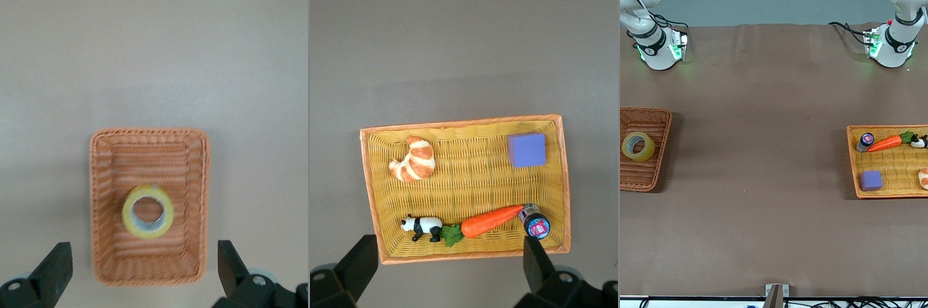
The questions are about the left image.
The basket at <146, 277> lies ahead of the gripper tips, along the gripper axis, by 34.6 centimeters.
